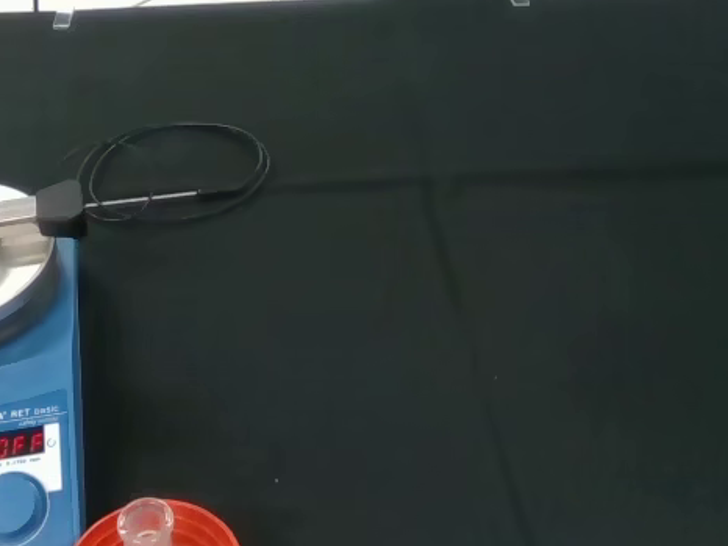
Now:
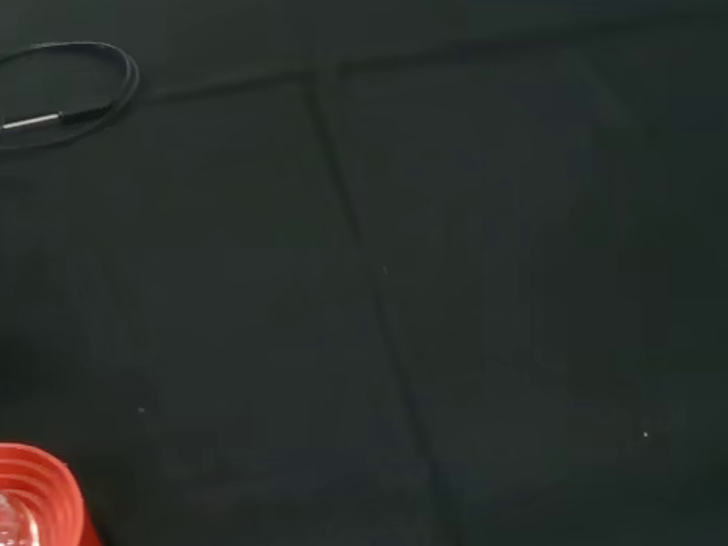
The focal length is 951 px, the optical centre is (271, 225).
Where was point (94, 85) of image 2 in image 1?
[228, 167]
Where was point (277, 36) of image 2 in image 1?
[395, 139]
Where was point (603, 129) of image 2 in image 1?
[696, 264]
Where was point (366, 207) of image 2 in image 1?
[477, 313]
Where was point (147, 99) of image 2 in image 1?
[276, 186]
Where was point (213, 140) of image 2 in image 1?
[336, 232]
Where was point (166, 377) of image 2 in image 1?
[297, 452]
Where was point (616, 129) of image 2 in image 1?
[708, 265]
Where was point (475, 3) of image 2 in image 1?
[579, 128]
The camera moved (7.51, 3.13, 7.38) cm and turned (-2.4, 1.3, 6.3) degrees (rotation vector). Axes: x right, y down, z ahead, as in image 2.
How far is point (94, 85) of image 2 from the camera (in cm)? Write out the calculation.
Match in image 1: (228, 167)
Lens distortion: small
Without the rotation = (228, 167) rotated by (2.4, -1.3, -6.3) degrees = (198, 133)
Disparity in x = 198 - 94 = 104 px
Pixels from centre = 198 - 271 = -73 px
Depth = (focal length * move right - pixels from centre * move ahead) / disparity = (951 * 7.51 - (-73) * 7.38) / 104 = (7142.01 - (-538.74)) / 104 = 7680.75 / 104 = 73.9 cm
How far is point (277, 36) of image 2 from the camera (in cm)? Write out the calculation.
Match in image 1: (395, 139)
Lens distortion: small
Without the rotation = (395, 139) rotated by (2.4, -1.3, -6.3) degrees = (361, 87)
Disparity in x = 361 - 277 = 84 px
Pixels from centre = 361 - 271 = 90 px
Depth = (focal length * move right - pixels from centre * move ahead) / disparity = (951 * 7.51 - 90 * 7.38) / 84 = (7142.01 - 664.2) / 84 = 6477.81 / 84 = 77.1 cm
